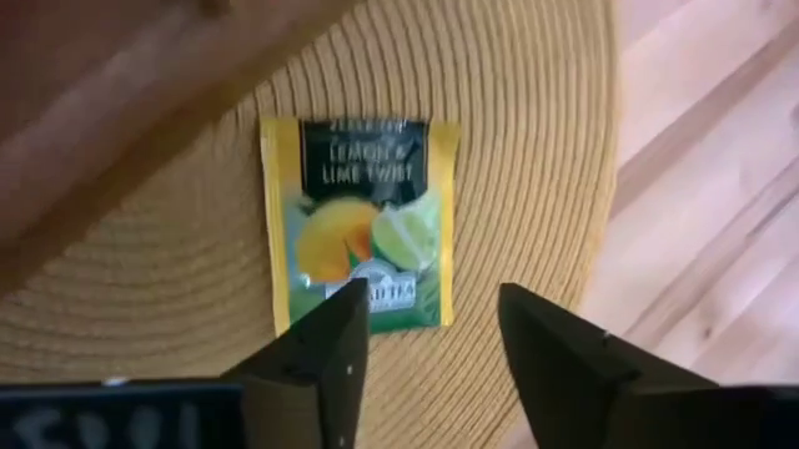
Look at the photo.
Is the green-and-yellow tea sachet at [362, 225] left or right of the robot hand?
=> It's left for the green-and-yellow tea sachet at [362, 225].
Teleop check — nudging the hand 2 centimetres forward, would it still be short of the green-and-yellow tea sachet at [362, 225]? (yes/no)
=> yes
